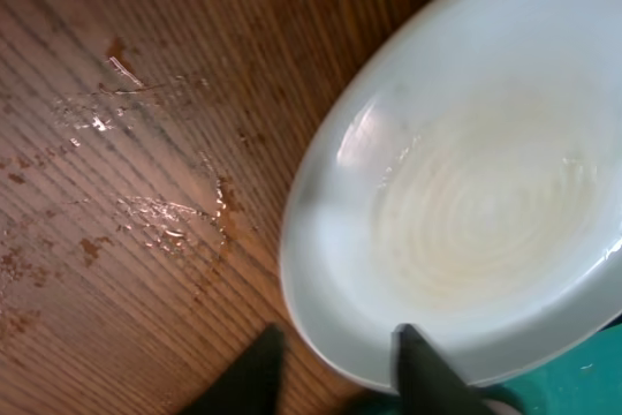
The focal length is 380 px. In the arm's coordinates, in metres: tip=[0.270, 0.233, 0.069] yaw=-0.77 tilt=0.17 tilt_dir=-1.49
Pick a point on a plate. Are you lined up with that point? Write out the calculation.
Plate: pixel (495, 211)
Spot straight below the gripper: (317, 194)
Error right in the image ≈ 0.083 m
Error up in the image ≈ -0.013 m
Image right, in the arm's axes = (cos(yaw), sin(yaw)) = (cos(-0.77), sin(-0.77)) = (0.718, -0.696)
Image up, in the arm's axes = (-sin(yaw), cos(yaw)) = (0.696, 0.718)
Move = error right · image right + error up · image up = 0.083 · (0.718, -0.696) + (-0.013) · (0.696, 0.718) = (0.051, -0.067) m
Goal = tip + move = (0.270, 0.233) + (0.051, -0.067) = (0.321, 0.166) m
Length of the move = √(0.051² + (-0.067)²) = 0.084 m
Lined up (within 0.02 m)? 0.084 ≥ 0.02, so no
